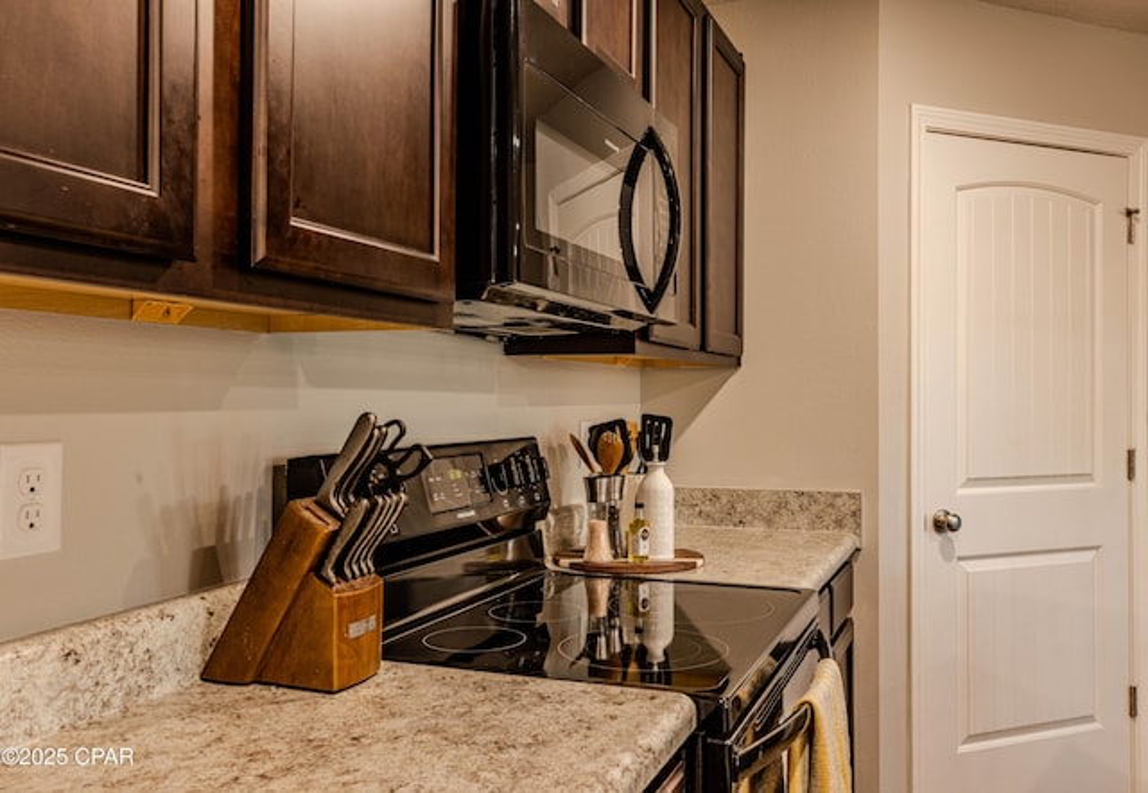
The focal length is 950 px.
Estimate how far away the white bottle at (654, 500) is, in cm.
209.4
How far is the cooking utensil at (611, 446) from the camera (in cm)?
217.6
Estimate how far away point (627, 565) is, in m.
2.035
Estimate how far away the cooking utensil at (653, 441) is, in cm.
224.4
